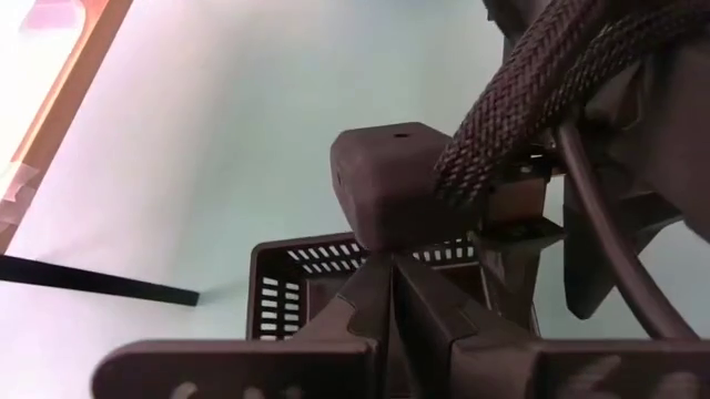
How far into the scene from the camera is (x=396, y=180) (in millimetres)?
107

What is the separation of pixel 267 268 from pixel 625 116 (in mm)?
197

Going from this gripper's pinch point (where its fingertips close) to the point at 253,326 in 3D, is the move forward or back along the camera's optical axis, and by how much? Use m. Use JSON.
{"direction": "forward", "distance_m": 0.100}

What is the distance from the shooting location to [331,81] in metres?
0.332

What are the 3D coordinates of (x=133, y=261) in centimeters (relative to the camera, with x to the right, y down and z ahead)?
(-19.9, 5.2, 31.6)

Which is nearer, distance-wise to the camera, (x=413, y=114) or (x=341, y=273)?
(x=341, y=273)

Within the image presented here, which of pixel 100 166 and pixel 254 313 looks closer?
pixel 254 313

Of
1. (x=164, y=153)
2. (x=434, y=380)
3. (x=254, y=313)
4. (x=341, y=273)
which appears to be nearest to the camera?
(x=434, y=380)

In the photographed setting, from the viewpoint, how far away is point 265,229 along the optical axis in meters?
0.296

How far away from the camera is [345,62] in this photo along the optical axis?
0.335m

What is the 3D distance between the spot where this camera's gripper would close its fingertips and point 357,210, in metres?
0.020

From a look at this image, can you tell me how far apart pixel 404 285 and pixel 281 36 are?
0.351m

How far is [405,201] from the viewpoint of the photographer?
0.108 meters

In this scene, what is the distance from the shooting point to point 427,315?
7.0cm

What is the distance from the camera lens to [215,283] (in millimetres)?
290

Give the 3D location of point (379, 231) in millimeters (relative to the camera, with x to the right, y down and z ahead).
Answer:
(7, 8, 108)

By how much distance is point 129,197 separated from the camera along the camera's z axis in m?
0.342

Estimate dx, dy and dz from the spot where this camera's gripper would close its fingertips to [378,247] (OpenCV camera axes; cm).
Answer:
(-0.4, -0.5, 0.0)

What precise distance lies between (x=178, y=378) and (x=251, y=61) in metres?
0.379

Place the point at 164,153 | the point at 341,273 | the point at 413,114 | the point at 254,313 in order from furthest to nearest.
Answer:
the point at 164,153 > the point at 413,114 > the point at 341,273 > the point at 254,313

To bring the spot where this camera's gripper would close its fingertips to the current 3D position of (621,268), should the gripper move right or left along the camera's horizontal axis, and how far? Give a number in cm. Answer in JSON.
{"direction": "right", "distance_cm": 5.3}

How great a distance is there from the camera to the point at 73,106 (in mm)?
182

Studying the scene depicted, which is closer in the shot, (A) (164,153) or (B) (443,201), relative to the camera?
(B) (443,201)

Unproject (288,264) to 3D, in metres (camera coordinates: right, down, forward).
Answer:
(-0.046, 0.041, 0.238)

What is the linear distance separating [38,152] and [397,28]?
0.287 metres

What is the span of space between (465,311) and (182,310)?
0.281 meters

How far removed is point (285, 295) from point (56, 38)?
19.0 cm
